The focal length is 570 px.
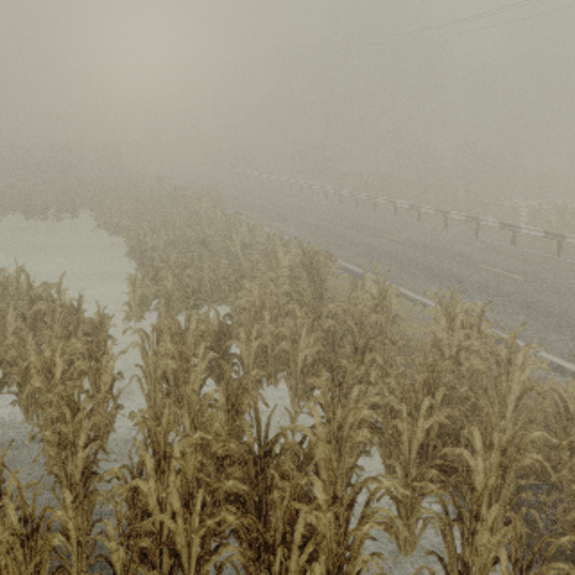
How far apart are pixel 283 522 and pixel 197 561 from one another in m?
1.18

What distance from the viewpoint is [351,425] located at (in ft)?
22.2

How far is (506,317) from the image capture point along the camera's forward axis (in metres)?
14.1

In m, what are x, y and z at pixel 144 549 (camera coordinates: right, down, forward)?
(-1.56, 2.72, 6.22)

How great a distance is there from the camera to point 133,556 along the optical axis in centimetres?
553

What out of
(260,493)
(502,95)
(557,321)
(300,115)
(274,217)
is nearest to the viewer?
(260,493)

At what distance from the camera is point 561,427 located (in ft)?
25.4

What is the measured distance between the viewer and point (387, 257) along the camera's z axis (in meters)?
20.0

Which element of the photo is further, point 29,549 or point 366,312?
point 366,312

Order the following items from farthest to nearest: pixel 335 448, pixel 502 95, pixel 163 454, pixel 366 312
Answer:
pixel 502 95 > pixel 366 312 > pixel 335 448 > pixel 163 454

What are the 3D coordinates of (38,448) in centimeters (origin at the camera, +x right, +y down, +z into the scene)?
(-379, 242, 848)

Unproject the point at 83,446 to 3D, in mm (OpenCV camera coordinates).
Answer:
(-2575, 1965, 7082)

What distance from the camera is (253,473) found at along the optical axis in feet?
20.7

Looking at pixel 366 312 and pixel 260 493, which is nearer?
pixel 260 493

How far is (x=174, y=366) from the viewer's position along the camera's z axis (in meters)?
8.51

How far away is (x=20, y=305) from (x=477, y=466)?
915 cm

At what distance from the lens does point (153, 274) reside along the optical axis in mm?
15906

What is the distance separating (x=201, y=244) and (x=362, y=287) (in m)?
8.22

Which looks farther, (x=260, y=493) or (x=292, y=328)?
(x=292, y=328)
